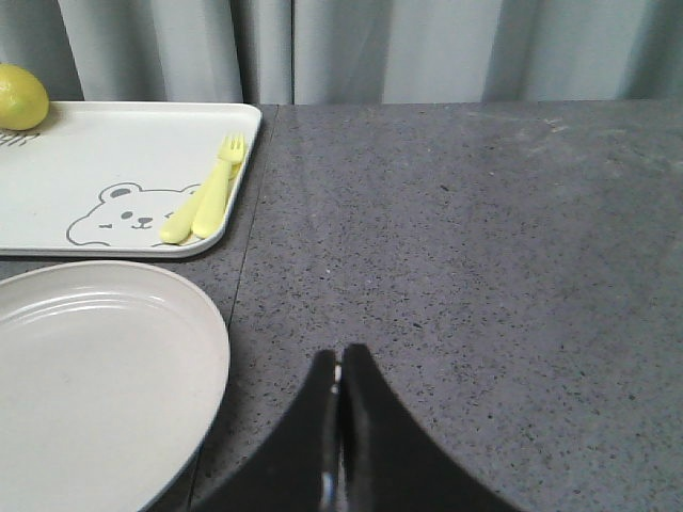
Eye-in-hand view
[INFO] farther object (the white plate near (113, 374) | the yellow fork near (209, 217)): The yellow fork
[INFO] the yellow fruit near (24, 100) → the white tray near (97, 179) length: 13.6 cm
